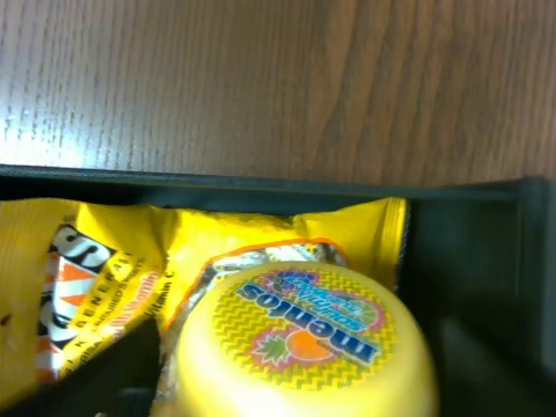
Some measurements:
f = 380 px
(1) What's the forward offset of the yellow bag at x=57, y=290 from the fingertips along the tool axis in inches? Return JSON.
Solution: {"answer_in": 1.5}
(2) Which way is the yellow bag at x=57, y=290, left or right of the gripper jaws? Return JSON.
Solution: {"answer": "left"}
